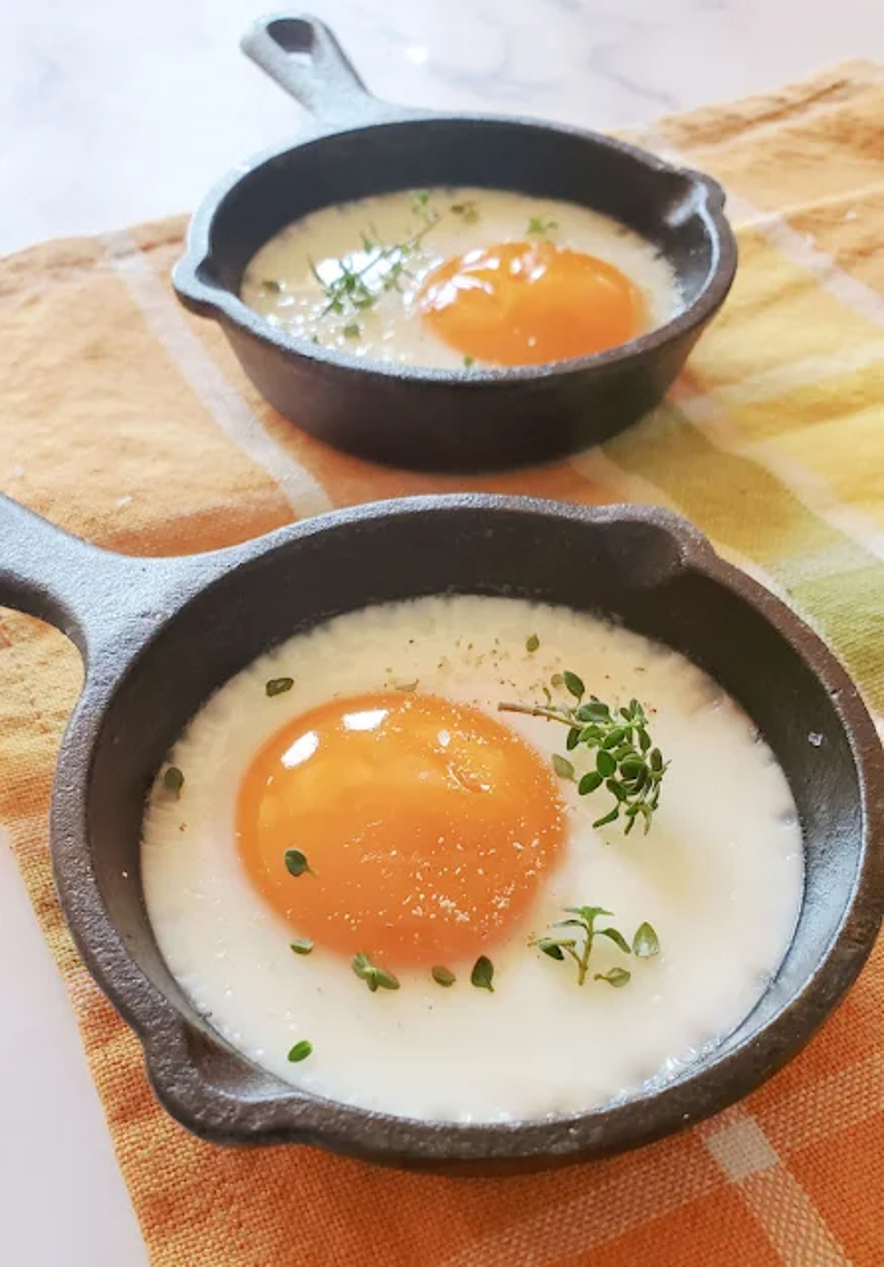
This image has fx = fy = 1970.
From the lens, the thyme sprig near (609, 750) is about 26 centimeters away.
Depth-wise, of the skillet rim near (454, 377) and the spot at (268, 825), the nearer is the spot at (268, 825).
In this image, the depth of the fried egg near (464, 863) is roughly 26 centimeters.
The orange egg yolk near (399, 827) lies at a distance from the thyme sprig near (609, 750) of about 3 centimeters.
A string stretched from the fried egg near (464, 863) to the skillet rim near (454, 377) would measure 9 centimeters.
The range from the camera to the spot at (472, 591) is 30 centimeters.
